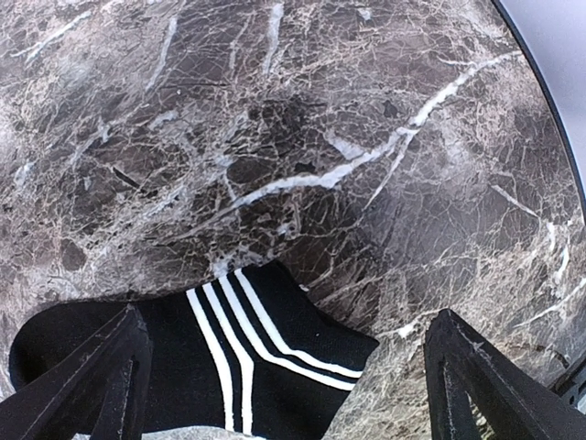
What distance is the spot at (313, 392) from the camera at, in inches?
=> 5.6 in.
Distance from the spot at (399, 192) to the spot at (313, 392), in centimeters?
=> 10.8 cm.
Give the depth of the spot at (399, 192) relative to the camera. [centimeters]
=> 14.3 cm.
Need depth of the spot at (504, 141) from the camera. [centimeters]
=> 14.6 cm.
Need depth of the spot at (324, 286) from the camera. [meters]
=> 0.143 m.
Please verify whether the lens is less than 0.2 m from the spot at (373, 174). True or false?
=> True.
